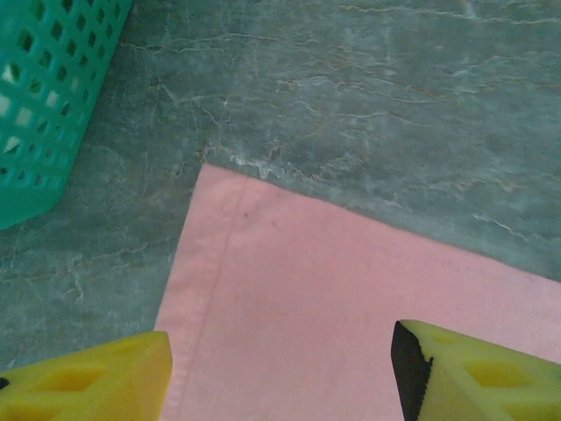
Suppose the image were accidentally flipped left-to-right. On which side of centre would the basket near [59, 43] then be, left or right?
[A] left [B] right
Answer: [B]
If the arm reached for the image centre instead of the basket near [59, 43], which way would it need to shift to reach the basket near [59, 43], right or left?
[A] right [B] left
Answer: [B]
